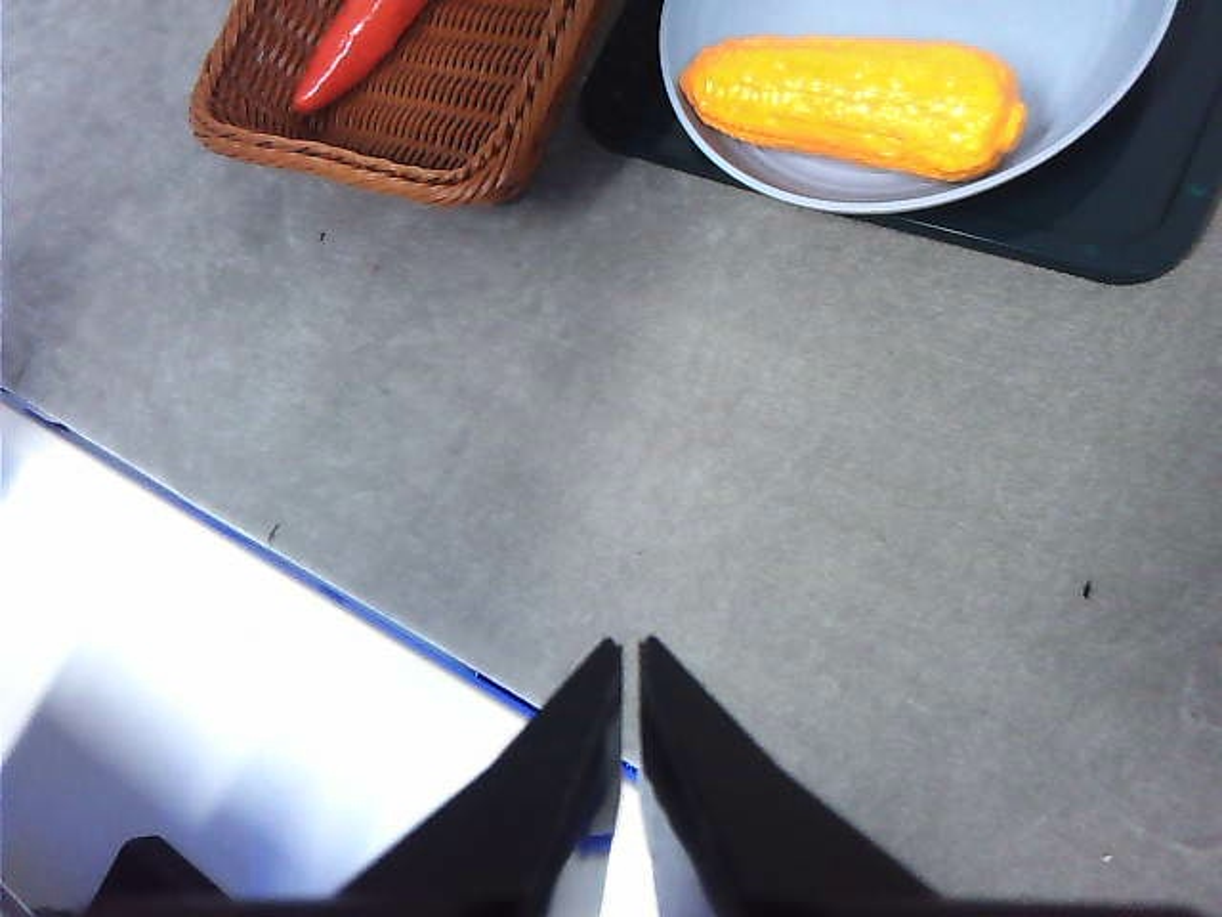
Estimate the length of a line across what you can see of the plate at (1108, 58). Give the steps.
True size ≈ 16.4 cm
Opposite edges: (673, 107), (1112, 107)
Size in the image = 1112 − 673 = 439 px
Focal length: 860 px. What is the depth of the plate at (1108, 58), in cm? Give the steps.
Distance = focal length × true size ÷ size in the image = 860 × 16.4 ÷ 439 = 32.1 cm
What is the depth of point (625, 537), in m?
0.353
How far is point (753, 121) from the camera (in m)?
0.343
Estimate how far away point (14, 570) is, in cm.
45.6
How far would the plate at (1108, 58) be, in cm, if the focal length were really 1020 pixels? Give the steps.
Distance = focal length × true size ÷ size in the image = 1020 × 16.4 ÷ 439 = 38.1 cm
